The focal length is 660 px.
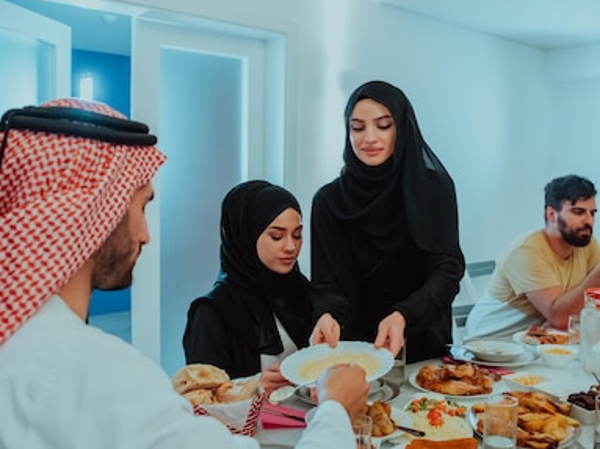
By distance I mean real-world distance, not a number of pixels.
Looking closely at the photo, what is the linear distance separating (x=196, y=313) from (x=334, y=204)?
0.72 meters

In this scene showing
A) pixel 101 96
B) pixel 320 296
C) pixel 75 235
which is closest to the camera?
pixel 75 235

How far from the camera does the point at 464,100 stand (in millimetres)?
5215

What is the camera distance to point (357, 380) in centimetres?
131

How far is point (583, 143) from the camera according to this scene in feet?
19.8

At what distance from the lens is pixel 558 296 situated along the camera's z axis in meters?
3.38

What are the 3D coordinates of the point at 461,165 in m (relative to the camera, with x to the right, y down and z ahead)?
(1.30, -0.48, 5.24)

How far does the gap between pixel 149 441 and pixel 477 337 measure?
3.07m

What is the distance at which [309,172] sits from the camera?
4146 millimetres

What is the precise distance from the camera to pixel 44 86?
3497 millimetres

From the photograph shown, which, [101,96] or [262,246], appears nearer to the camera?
[262,246]

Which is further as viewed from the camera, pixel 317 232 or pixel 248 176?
pixel 248 176

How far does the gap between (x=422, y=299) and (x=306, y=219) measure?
1.92 meters

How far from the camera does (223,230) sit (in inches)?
105

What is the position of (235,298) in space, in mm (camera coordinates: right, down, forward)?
(-244, 280, 2502)

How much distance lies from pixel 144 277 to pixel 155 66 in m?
1.14

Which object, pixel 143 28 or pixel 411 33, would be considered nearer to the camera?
pixel 143 28

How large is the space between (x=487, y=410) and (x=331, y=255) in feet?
4.06

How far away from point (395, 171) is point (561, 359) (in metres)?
0.94

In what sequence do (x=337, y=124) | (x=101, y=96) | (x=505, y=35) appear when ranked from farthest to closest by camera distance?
(x=101, y=96) > (x=505, y=35) > (x=337, y=124)

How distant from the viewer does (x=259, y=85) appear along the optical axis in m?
4.06

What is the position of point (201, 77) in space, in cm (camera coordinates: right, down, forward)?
(-58, -86, 386)

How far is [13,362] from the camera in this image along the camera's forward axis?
866mm
